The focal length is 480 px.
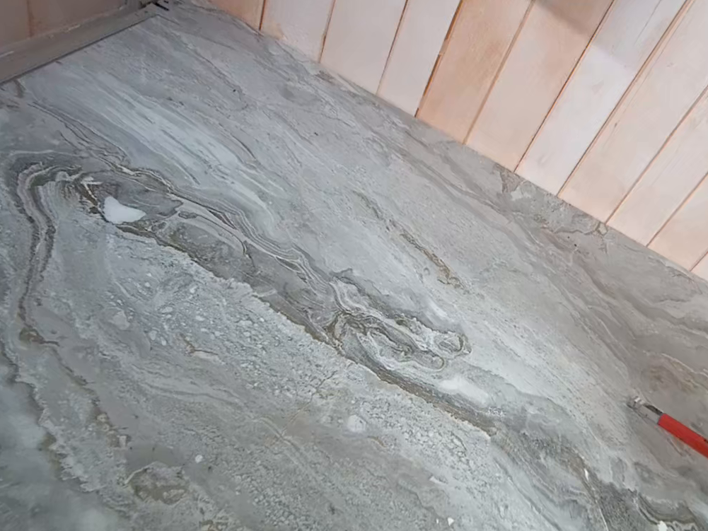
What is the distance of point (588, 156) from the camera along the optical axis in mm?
552

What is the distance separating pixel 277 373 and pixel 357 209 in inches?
6.49

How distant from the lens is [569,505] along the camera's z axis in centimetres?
26.2

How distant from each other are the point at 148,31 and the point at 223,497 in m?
0.392

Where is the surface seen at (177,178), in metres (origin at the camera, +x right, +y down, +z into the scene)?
(-0.111, -0.051, 0.359)

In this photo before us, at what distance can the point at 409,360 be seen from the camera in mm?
308

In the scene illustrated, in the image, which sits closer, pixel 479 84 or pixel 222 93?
pixel 222 93

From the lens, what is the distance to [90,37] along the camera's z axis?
1.461 feet

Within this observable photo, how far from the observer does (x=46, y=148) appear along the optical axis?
1.124ft

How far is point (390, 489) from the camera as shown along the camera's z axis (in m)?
0.243

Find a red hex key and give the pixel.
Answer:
(699,444)

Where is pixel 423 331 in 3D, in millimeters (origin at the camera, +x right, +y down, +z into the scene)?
(49, 44, 329)

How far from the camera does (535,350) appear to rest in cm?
35.2

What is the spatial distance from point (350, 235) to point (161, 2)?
0.303 metres

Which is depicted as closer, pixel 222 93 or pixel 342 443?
pixel 342 443

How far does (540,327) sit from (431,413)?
144mm

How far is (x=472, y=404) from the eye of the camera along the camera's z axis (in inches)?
11.69

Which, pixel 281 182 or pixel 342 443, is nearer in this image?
pixel 342 443
